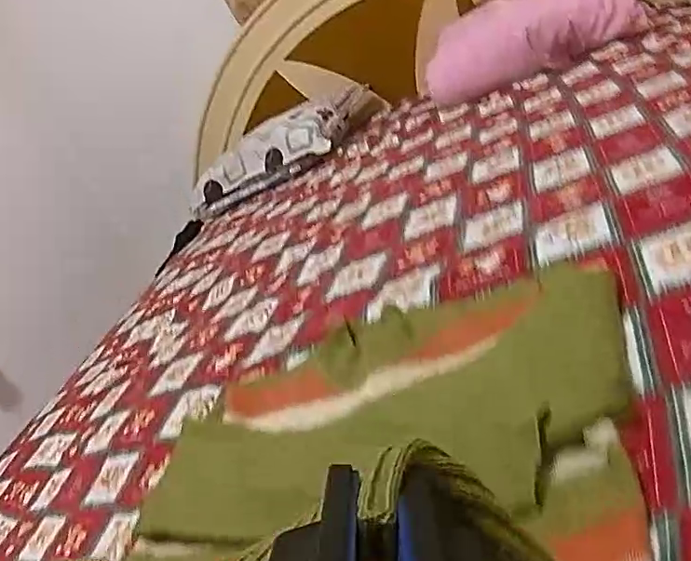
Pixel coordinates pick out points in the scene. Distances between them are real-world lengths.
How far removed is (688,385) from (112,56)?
231.7 cm

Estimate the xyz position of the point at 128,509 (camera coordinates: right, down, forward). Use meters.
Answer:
(-0.239, 0.243, 0.554)

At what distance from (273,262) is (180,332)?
215 millimetres

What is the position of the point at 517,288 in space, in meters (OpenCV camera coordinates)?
(0.149, 0.006, 0.482)

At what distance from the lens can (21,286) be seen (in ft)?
6.587

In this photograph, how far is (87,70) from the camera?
6.939ft

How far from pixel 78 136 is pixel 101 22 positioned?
0.532 meters

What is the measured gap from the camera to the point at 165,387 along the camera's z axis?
764 millimetres

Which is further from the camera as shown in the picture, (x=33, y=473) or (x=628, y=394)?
(x=33, y=473)

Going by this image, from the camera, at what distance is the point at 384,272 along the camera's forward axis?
695mm

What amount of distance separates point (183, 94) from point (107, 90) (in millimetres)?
376

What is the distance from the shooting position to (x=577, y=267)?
46.9 centimetres

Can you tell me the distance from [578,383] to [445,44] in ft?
4.210

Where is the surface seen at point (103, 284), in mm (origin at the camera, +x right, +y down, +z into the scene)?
(-1056, 1, 2353)

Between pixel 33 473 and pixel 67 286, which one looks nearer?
pixel 33 473

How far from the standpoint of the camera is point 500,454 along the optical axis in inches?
12.51

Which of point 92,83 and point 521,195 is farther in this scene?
point 92,83

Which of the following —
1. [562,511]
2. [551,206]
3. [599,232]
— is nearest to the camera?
[562,511]

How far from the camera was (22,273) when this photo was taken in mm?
2025

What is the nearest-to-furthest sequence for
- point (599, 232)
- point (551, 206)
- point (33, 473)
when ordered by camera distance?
point (599, 232) → point (551, 206) → point (33, 473)

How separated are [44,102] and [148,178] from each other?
25.63 inches

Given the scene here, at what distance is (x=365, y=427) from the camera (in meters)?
0.424

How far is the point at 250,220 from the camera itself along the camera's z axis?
1.507 m
